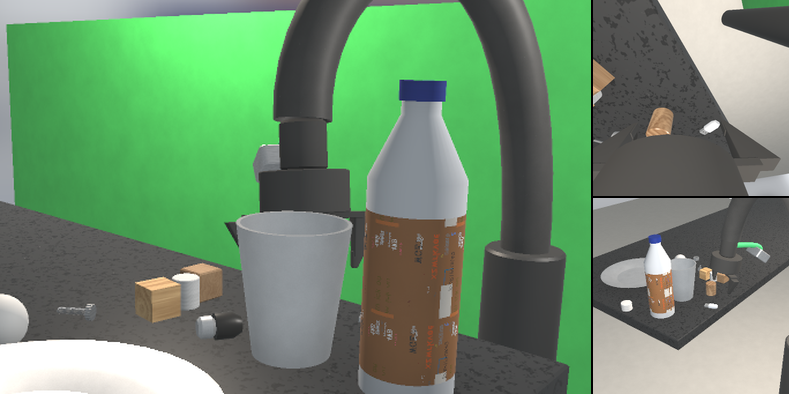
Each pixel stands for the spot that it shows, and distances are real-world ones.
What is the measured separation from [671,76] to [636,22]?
54 mm

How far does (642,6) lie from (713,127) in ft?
0.525

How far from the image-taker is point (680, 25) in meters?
0.783

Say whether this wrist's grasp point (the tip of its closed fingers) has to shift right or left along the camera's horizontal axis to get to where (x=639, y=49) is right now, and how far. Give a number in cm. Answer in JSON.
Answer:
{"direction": "left", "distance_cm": 3.6}

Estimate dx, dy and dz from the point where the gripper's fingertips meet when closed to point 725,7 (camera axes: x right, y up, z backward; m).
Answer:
(0.248, 0.649, -0.603)

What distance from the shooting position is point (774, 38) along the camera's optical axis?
0.998 feet

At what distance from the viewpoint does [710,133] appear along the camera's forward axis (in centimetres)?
19.1

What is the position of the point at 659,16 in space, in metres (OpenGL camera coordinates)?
(-0.026, 0.066, -0.085)

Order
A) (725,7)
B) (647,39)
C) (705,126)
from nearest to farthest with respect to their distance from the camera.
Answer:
1. (647,39)
2. (705,126)
3. (725,7)

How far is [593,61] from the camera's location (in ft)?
0.335

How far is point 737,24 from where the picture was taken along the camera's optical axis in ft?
1.706

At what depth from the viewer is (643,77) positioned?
119 millimetres

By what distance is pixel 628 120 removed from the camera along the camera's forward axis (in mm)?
164

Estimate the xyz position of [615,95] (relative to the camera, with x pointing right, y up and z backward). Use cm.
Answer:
(-9.6, 0.3, -13.4)

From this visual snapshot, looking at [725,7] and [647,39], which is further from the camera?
[725,7]

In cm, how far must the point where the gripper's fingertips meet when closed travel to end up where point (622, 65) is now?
8.6

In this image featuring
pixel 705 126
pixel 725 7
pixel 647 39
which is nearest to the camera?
pixel 647 39

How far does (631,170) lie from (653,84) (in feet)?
0.324

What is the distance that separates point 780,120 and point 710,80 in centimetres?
128.5

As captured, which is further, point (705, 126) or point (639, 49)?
point (705, 126)

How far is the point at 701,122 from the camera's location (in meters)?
0.171

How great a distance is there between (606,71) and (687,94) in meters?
0.090

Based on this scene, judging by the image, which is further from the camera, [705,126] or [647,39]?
[705,126]

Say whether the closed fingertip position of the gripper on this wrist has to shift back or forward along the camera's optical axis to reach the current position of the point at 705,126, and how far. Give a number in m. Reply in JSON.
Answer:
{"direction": "forward", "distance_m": 0.052}

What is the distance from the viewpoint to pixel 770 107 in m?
1.337

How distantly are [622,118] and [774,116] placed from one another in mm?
1818

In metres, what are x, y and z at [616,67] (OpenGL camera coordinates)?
(-0.078, 0.032, -0.111)
